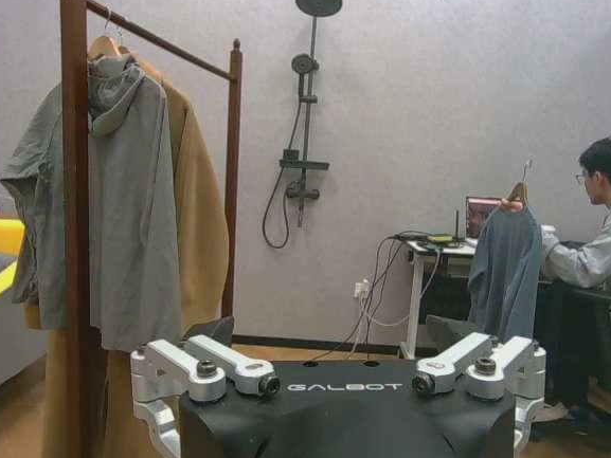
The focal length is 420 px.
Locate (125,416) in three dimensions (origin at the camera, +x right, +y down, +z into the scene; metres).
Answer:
(-0.452, 0.471, 1.050)

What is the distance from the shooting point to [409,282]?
7.968 feet

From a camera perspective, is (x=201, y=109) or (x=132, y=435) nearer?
(x=132, y=435)

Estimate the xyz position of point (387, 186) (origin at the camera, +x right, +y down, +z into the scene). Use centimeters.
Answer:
(46.7, -24.2, 239.9)

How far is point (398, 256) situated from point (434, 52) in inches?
45.55

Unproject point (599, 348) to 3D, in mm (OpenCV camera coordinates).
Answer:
(1011, 411, 1418)

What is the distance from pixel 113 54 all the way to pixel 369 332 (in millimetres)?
1982

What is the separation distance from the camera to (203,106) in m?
2.356

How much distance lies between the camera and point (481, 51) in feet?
7.537

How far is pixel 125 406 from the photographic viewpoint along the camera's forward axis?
3.434ft

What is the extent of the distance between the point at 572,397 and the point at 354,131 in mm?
1672

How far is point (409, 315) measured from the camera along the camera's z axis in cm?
244.7

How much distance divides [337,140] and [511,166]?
1.009 m

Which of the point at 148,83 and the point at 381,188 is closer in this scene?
the point at 148,83

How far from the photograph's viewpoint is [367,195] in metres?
2.406

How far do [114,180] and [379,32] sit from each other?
187.4 cm

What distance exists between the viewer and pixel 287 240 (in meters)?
2.448

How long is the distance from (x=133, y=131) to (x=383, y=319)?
1904 millimetres

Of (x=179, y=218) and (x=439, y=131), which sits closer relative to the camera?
(x=179, y=218)

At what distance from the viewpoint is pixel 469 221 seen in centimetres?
219.3

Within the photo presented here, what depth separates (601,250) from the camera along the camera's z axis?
1427 mm
